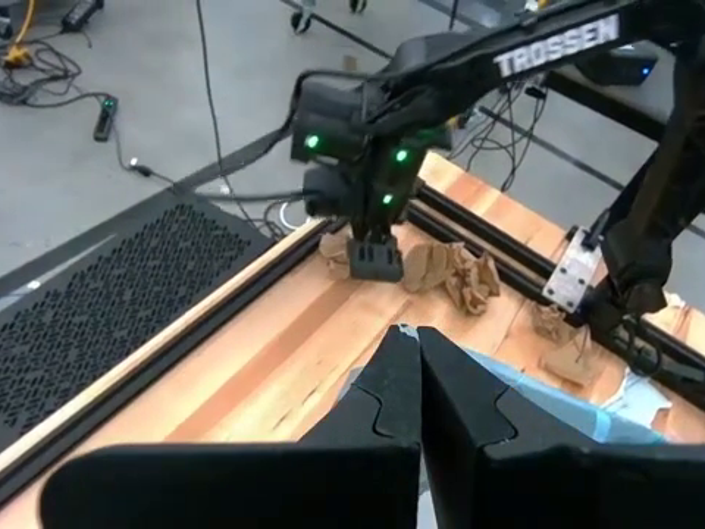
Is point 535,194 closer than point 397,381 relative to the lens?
No

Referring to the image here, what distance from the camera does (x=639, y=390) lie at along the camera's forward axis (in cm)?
60.0

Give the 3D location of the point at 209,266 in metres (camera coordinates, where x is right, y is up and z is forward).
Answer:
(-0.279, -0.004, 0.948)

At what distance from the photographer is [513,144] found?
2526mm

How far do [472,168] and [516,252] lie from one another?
1747 mm

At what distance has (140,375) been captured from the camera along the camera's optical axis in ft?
1.627

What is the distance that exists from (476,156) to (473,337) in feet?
6.504

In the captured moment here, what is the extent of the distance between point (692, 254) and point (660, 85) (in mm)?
1725

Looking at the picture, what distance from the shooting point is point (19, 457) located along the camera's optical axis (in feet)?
1.393

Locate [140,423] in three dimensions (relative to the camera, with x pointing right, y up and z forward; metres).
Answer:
(-0.207, -0.156, 0.472)

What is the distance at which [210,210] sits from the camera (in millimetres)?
1047

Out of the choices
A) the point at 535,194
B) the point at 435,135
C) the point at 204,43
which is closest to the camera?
the point at 435,135

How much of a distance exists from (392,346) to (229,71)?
109.11 inches

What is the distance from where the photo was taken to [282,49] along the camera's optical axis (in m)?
2.859

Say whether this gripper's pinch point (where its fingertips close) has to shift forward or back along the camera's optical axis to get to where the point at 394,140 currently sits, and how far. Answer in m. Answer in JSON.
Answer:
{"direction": "forward", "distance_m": 0.336}

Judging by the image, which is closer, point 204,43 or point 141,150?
point 141,150

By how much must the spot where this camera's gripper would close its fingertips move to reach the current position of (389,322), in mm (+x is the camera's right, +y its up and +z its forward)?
(32, -53, 494)

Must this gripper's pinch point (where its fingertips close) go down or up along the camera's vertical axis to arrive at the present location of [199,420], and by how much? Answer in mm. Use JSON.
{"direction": "down", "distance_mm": 137}

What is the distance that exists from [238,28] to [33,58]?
1117 mm

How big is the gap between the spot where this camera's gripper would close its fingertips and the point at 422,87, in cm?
33.9

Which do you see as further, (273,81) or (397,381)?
(273,81)

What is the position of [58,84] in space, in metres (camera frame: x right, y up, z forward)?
(-1.328, 0.813, 2.210)

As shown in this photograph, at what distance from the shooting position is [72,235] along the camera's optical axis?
167.8 cm

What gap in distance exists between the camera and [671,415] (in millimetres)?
584

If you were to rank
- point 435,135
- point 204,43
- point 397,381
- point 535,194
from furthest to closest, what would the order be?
point 204,43 → point 535,194 → point 435,135 → point 397,381

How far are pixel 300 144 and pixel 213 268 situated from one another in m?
0.557

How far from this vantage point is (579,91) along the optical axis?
85.3 cm
